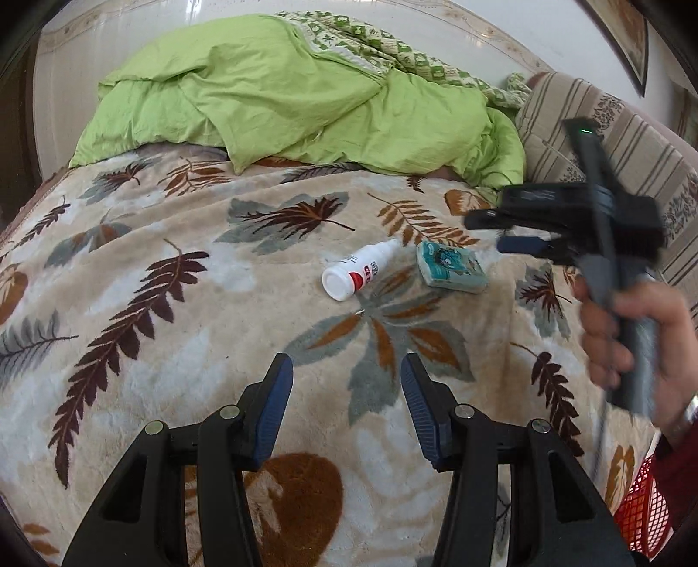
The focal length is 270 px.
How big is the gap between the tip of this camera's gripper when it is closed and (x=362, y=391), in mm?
54

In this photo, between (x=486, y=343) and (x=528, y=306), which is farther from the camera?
(x=528, y=306)

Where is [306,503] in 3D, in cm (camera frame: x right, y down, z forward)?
(-2.2, 11.5, 11.0)

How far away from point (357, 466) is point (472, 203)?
0.499 meters

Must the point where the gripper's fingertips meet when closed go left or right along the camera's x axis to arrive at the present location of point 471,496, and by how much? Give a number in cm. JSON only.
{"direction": "right", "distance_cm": 2.9}

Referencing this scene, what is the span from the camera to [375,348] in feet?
0.656

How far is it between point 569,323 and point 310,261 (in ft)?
1.116

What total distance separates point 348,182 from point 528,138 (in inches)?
20.15

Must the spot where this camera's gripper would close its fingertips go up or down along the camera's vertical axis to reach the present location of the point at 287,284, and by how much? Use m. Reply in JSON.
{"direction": "up", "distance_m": 0.040}

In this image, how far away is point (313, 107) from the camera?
0.376 m

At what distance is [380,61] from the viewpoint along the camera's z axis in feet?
1.420

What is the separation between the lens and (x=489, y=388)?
0.184 meters

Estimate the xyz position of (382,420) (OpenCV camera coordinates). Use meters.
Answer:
(0.022, 0.084, 0.158)

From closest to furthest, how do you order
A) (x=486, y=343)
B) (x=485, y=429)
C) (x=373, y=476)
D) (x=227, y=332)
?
1. (x=485, y=429)
2. (x=373, y=476)
3. (x=227, y=332)
4. (x=486, y=343)

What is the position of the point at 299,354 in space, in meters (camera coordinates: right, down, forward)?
(-0.034, 0.045, 0.183)

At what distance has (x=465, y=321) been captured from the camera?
237mm

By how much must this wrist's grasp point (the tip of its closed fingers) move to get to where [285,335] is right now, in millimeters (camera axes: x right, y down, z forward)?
(-45, -2, 61)

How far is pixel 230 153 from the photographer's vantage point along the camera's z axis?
1.145ft

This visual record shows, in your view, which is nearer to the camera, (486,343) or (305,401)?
(305,401)

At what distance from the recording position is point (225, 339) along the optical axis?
175mm

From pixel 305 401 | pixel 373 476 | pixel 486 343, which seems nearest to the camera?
pixel 373 476

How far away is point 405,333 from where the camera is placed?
0.216 meters

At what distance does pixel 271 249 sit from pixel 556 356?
1.058 feet

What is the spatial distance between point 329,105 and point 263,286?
366 mm

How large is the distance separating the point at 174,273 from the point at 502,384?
0.299 m

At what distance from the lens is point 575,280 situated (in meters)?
0.358
